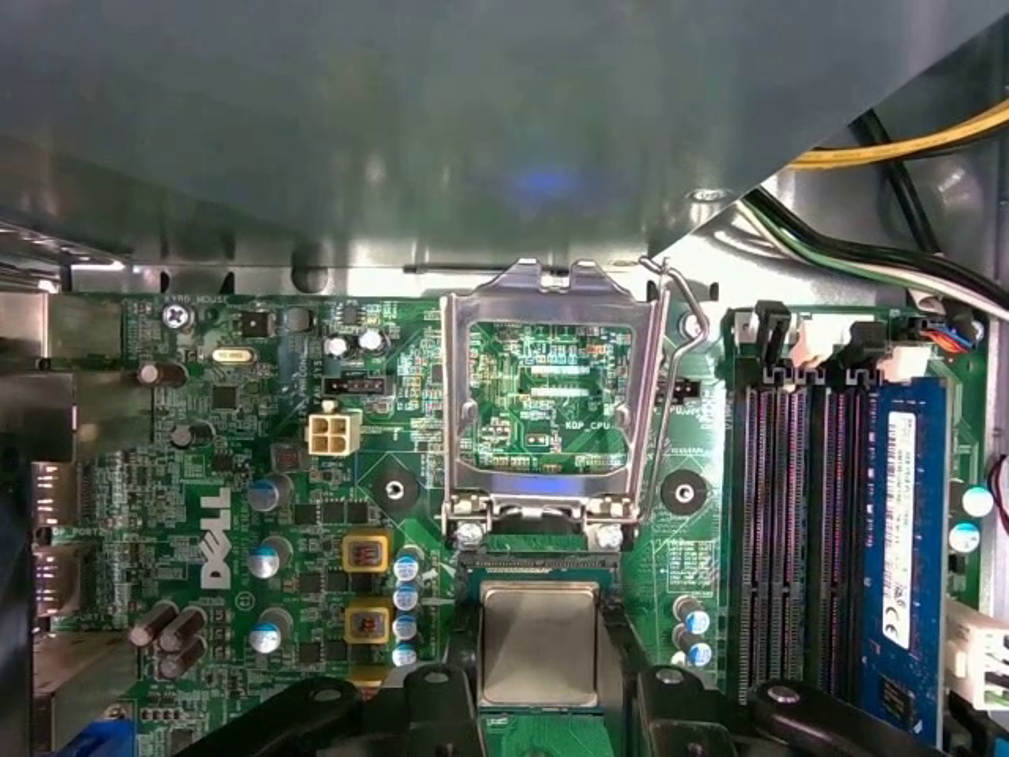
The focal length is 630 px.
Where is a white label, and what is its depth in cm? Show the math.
Position in the image: (899, 544)
Edge pixels: (896, 642), (902, 413)
Apparent size = sqrt((902 - 896)^2 + (642 - 413)^2) = 229 px
Actual size: about 5.3 cm
Distance from the camera = focal length * actual size / apparent size = 630 * 5.3 / 229 = 14.6 cm
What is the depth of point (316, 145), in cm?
7.5
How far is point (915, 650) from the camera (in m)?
0.138
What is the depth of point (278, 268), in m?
0.166
